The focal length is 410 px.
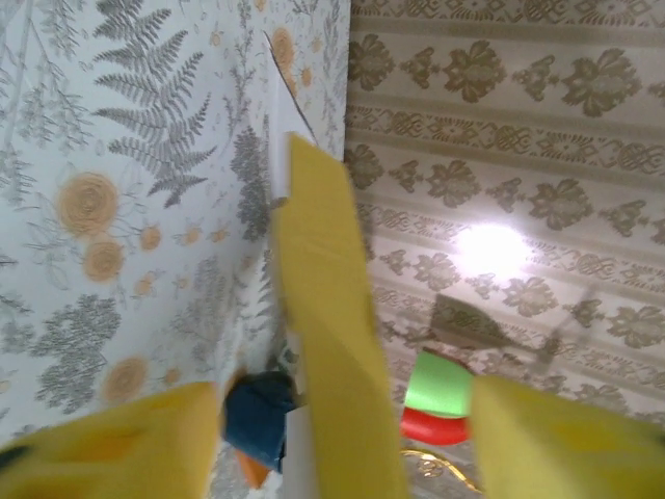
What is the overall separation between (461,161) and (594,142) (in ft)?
0.493

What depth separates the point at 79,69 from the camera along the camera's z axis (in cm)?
22.7

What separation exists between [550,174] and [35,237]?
51.6cm

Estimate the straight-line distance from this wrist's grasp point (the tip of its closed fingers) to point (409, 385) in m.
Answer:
0.500

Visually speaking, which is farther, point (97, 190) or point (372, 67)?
point (372, 67)

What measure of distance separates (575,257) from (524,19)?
294mm

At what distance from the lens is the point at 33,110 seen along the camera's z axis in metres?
0.212

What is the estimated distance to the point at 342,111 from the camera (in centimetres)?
54.7

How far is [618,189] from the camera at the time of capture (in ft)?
1.536

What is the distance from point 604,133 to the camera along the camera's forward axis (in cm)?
45.1

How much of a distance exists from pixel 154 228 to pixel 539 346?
21.76 inches

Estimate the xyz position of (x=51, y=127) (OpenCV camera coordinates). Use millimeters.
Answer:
(-158, -68, 222)

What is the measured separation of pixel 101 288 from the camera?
27.6 cm

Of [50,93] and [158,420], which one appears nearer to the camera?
[158,420]

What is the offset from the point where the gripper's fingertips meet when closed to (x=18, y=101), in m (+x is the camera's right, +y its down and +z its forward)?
(-0.165, -0.110, 0.111)

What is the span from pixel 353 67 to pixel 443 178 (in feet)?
0.630

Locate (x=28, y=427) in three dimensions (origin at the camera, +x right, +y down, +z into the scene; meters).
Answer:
(-0.194, 0.112, 0.253)

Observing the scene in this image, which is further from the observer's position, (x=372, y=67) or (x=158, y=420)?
(x=372, y=67)

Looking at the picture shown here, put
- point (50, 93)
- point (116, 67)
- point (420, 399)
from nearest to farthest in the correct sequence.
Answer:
point (50, 93) → point (116, 67) → point (420, 399)

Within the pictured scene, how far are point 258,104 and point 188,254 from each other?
154 mm

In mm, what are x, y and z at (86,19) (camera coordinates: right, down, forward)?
(-140, -129, 225)

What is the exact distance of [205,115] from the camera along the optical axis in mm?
323

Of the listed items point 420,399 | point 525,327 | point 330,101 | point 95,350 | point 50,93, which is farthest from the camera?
point 525,327

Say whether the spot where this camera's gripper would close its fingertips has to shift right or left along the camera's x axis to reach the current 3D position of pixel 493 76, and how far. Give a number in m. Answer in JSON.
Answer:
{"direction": "right", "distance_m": 0.184}

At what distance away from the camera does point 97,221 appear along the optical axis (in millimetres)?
262

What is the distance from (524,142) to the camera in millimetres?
491

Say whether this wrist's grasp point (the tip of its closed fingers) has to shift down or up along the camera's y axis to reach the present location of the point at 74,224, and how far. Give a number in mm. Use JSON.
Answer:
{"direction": "up", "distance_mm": 50}
